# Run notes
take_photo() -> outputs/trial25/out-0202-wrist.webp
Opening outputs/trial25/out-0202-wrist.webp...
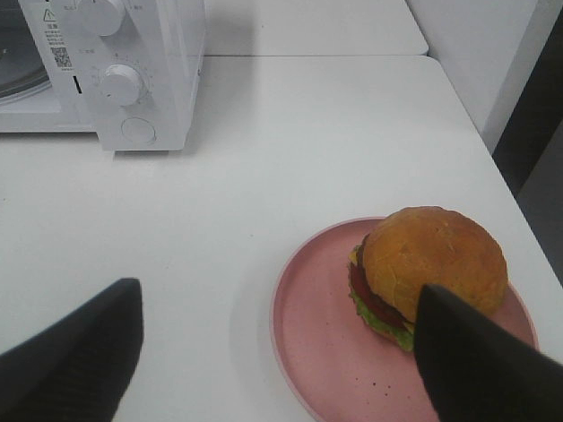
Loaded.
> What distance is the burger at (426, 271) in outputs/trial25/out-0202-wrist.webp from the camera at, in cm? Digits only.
30.7
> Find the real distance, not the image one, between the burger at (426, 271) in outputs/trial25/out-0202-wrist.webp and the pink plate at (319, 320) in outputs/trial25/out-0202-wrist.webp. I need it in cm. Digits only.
10.9
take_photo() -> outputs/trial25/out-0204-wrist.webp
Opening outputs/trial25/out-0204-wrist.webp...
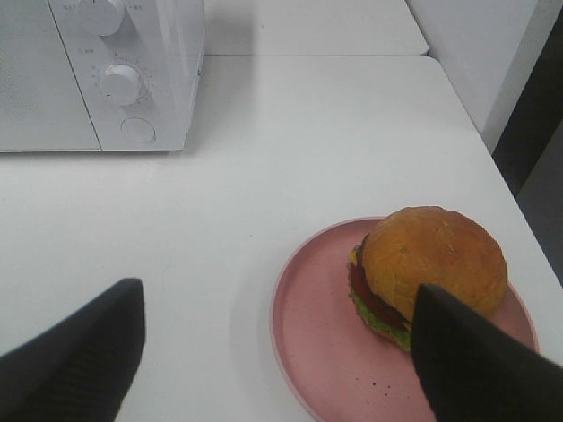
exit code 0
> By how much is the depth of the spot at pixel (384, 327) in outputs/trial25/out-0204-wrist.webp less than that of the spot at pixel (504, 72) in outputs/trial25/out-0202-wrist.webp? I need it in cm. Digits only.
16.6
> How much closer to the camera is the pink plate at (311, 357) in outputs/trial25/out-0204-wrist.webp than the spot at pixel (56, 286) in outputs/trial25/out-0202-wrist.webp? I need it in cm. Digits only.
5.4
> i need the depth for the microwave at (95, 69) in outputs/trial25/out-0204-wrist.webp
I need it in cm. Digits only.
43.8
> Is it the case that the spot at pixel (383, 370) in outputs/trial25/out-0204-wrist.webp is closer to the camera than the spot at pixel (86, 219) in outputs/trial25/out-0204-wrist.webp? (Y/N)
Y
